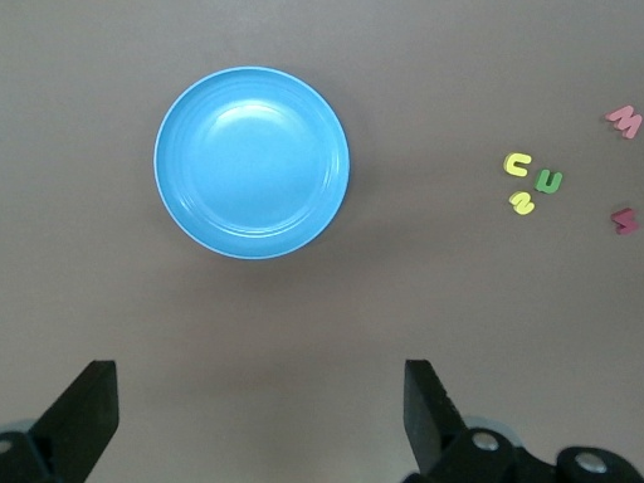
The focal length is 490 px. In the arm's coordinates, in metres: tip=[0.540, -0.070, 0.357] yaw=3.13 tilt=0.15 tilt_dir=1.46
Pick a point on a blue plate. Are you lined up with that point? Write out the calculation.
Blue plate: pixel (252, 159)
Spot straight below the gripper: (288, 166)
Gap right in the picture ~ -0.037 m
Gap up in the picture ~ 0.009 m
Picture right, in the arm's axes = (cos(yaw), sin(yaw)) = (cos(3.13), sin(3.13)) = (-1.000, 0.012)
Picture up, in the arm's axes = (-sin(yaw), cos(yaw)) = (-0.012, -1.000)
Move = gap right * picture right + gap up * picture up = -0.037 * (-1.000, 0.012) + 0.009 * (-0.012, -1.000) = (0.037, -0.009) m
Goal = tip + move = (0.540, -0.070) + (0.037, -0.009) = (0.577, -0.079) m
Distance to move = sqrt(0.037**2 + (-0.009)**2) = 0.038 m
Lined up (within 0.02 m)? 0.038 >= 0.02, so no
